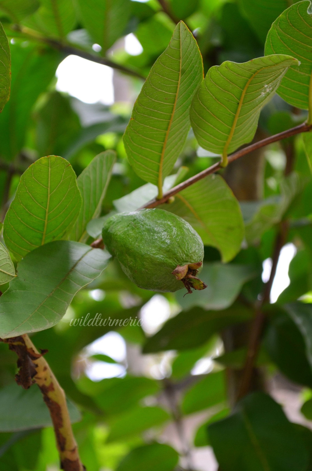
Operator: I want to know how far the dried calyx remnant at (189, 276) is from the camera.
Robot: ~32.6 centimeters.
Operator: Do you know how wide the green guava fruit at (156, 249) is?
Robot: ~4.2 centimeters.
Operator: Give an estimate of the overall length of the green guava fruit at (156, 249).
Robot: ~6.3 centimeters.
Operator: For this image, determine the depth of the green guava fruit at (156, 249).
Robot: ~32.5 centimeters.
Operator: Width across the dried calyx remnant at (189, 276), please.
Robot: ~1.5 centimeters.
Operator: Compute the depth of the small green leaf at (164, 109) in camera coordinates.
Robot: ~33.6 centimeters.
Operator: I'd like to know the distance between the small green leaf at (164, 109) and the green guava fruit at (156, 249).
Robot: ~7.7 centimeters.
